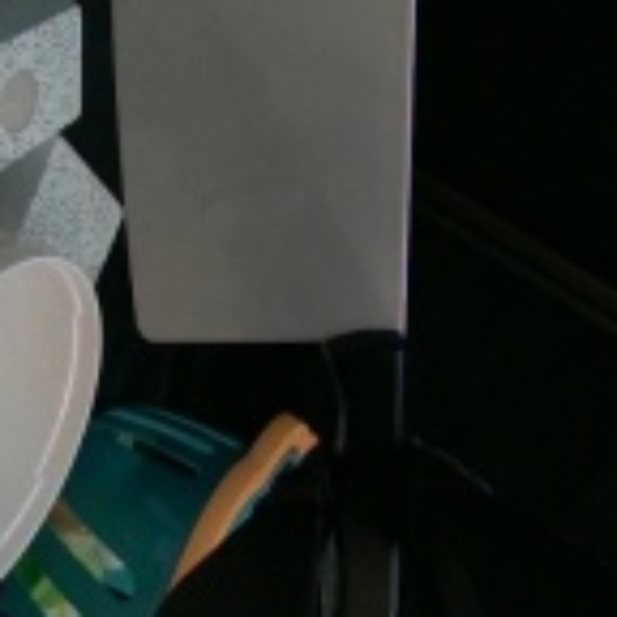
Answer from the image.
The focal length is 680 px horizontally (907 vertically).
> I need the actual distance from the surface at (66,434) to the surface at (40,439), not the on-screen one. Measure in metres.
0.011 metres
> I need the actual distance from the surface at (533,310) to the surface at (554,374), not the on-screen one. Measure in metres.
0.036 metres
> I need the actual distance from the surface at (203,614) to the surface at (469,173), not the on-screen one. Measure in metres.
0.383 metres
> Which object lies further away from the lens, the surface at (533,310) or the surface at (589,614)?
the surface at (533,310)
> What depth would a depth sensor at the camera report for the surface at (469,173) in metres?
0.435 metres
